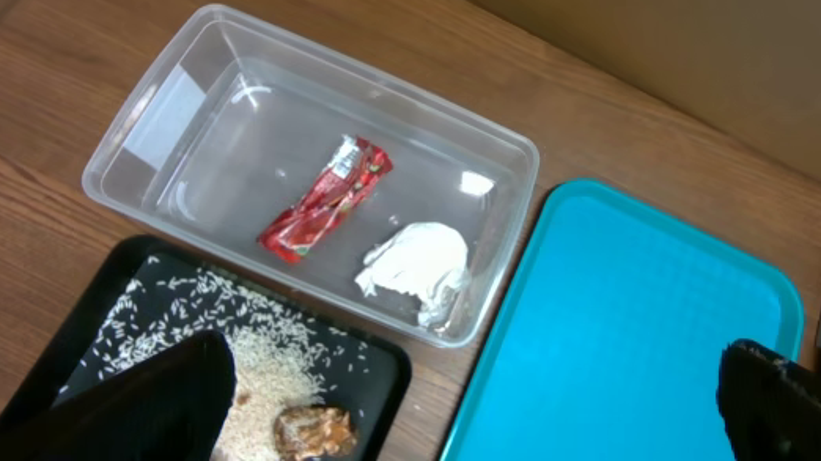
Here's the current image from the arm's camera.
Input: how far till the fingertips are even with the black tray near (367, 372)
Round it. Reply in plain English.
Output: The black tray near (367, 372): 27 centimeters.
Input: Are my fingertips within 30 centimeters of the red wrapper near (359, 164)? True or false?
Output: false
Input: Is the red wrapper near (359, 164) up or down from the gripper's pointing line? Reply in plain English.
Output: You'd move down.
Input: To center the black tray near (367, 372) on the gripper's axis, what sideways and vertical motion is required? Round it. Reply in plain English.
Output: You'd move 10 centimeters to the left and 29 centimeters down.
